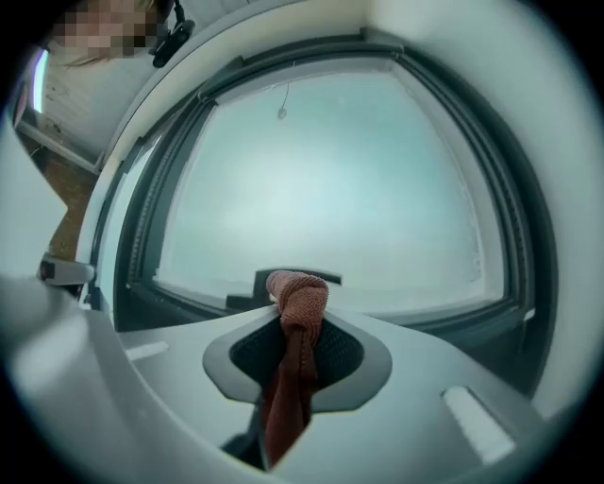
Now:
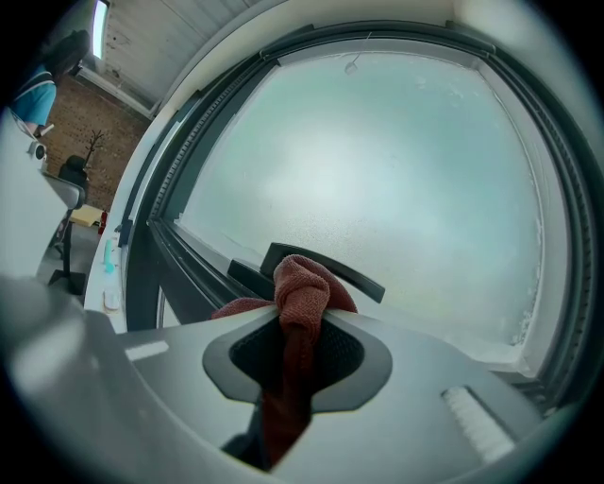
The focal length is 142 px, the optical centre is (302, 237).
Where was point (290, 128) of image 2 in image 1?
[242, 170]
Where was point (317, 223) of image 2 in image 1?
[286, 246]
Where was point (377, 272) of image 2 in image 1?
[339, 268]
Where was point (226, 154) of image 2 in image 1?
[188, 202]
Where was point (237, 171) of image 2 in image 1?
[204, 217]
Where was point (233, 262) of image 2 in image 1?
[228, 296]
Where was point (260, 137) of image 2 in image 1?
[217, 182]
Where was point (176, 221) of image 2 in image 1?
[154, 278]
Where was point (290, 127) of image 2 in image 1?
[242, 169]
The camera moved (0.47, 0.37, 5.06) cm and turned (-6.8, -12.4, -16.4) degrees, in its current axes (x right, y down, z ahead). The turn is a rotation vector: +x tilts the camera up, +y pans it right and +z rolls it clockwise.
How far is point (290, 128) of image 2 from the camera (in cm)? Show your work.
Same point in image 1: (242, 170)
Lens distortion: too large to triangulate
Estimated depth ≈ 24.5 cm
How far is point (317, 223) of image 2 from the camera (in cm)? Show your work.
Same point in image 1: (286, 246)
Lens distortion: small
With the camera's turn undone = (286, 246) rotated by (6.8, 12.4, 16.4) degrees = (317, 229)
Disparity in y = 229 - 223 = 6 px, too small to triangulate
Estimated depth ≈ 18.0 cm
